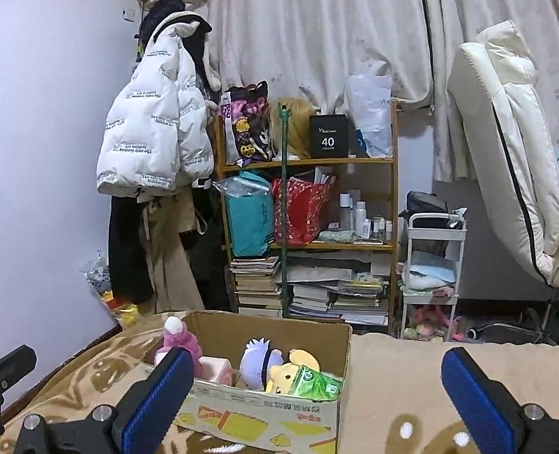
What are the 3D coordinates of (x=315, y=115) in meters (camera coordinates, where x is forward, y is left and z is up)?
(1.111, -0.130, 0.448)

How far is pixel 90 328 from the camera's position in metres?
1.129

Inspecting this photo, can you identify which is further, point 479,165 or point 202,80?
point 202,80

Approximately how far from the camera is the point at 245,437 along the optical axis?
0.925 ft

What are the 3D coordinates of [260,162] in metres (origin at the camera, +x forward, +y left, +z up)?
(1.145, 0.079, 0.254)

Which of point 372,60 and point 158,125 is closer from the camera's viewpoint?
point 158,125

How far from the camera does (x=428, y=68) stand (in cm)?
97.5

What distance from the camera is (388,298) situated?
1123 millimetres

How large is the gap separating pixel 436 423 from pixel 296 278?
92.1 cm

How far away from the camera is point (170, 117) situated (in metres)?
0.954

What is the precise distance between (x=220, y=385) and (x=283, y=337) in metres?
0.145

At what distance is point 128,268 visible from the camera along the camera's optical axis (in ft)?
3.574

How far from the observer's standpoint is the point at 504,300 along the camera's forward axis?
3.726 ft

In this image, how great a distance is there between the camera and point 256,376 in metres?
0.361

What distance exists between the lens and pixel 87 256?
1.148 metres

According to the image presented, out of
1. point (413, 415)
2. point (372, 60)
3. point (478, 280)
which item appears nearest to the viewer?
point (413, 415)

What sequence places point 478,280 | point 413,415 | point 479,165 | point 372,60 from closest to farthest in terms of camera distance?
point 413,415 < point 479,165 < point 372,60 < point 478,280

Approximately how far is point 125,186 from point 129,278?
436 mm

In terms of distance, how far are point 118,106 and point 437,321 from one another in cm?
151.6

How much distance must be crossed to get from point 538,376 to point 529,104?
1.982 ft

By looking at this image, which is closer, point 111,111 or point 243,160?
point 111,111

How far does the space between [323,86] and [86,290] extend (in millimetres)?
1372

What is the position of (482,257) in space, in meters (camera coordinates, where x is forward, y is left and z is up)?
(1.151, -0.949, -0.118)
